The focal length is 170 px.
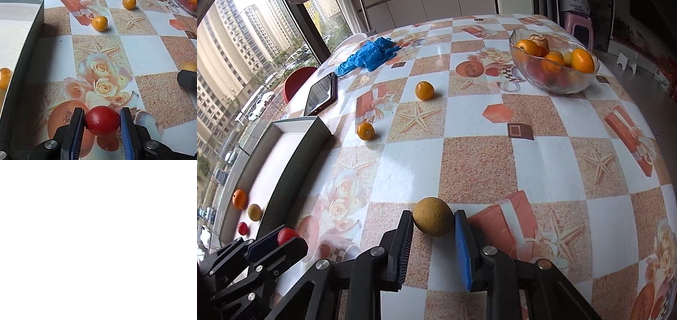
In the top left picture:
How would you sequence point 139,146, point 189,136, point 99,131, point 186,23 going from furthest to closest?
point 186,23 > point 189,136 > point 99,131 > point 139,146

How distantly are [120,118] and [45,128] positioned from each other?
0.07m

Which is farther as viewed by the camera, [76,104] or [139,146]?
[76,104]

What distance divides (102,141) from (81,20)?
6.40 inches

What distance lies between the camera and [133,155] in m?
0.07

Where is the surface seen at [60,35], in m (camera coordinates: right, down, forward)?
(-0.047, -0.054, 0.202)

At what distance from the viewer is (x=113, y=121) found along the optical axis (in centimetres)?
11.1

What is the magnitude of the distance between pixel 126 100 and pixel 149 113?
2.7cm

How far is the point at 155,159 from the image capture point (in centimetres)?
6.9

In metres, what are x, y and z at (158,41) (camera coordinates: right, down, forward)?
(0.085, -0.054, 0.226)

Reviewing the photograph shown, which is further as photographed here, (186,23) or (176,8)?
(176,8)

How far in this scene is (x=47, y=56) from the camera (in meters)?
0.18

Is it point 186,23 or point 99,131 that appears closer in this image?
point 99,131

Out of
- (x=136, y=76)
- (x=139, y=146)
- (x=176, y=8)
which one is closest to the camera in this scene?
(x=139, y=146)

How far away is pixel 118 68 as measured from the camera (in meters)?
0.19

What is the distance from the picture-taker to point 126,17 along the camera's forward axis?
0.25 metres

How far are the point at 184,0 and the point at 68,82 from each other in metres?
0.28

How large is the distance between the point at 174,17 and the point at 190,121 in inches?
7.89

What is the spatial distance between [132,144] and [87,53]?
13.3 centimetres

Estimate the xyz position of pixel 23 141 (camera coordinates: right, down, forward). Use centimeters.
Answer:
(-6.5, 5.4, 12.9)

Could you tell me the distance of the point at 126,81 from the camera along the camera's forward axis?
18.0cm

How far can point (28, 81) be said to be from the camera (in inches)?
6.34

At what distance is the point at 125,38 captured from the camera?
8.58 inches
